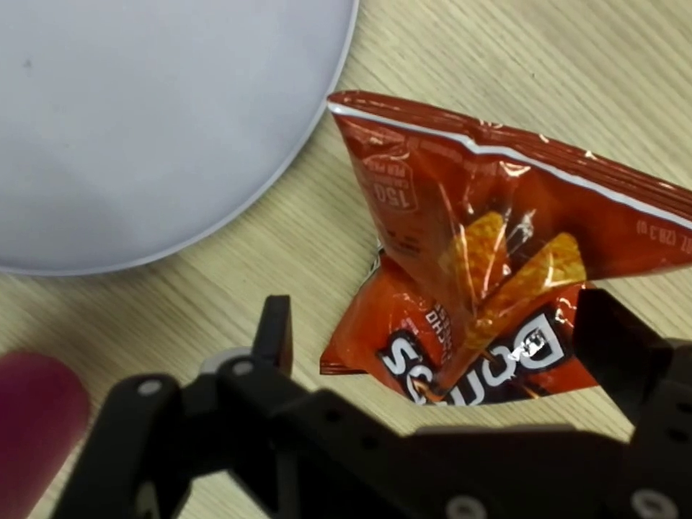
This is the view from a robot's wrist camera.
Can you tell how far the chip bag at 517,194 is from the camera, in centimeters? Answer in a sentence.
In this image, the depth of the chip bag at 517,194 is roughly 14.6 cm.
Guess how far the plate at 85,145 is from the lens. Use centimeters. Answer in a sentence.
Seen from the camera, the plate at 85,145 lies at a depth of 22.7 cm.
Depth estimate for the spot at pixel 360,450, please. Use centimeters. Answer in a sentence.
Relative to the camera, the spot at pixel 360,450 sits at a depth of 8.4 cm.
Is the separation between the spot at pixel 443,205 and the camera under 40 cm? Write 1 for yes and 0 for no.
1
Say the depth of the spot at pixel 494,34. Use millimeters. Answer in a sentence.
The camera is separated from the spot at pixel 494,34 by 227 mm.
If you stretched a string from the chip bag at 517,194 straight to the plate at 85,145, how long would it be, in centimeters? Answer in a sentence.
Between the chip bag at 517,194 and the plate at 85,145, the distance is 18.3 cm.
